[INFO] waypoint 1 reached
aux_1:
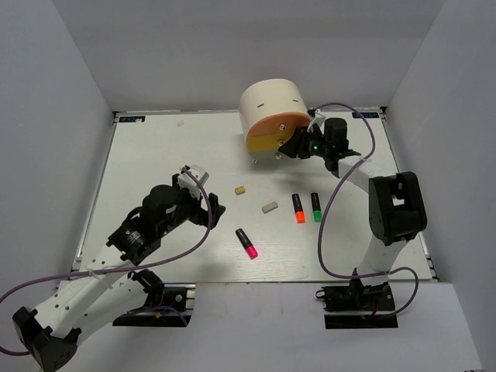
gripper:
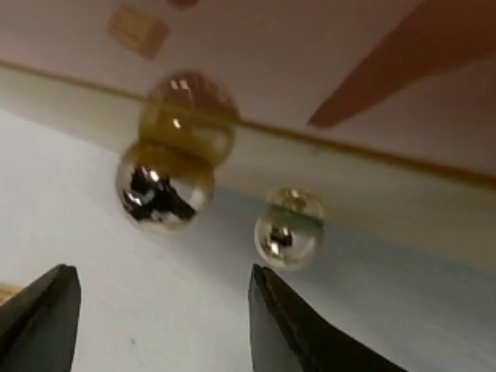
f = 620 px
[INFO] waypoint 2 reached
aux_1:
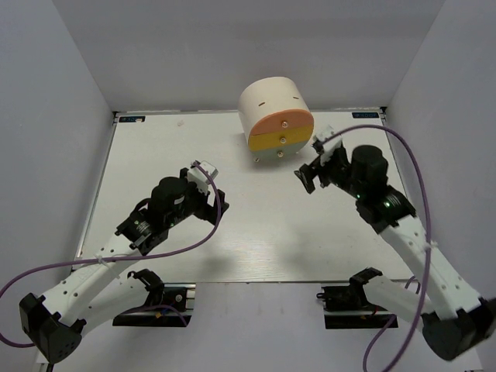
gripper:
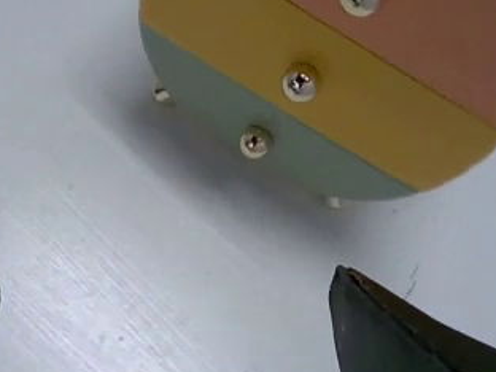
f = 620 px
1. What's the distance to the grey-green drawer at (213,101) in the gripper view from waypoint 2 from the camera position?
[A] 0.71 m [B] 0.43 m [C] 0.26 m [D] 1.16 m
B
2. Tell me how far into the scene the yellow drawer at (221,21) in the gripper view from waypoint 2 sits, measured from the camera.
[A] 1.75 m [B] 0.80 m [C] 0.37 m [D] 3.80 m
C
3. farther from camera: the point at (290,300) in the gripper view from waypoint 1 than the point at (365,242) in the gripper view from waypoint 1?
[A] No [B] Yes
A
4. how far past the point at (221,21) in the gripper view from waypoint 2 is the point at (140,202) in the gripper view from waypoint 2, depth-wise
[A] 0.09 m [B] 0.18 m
A
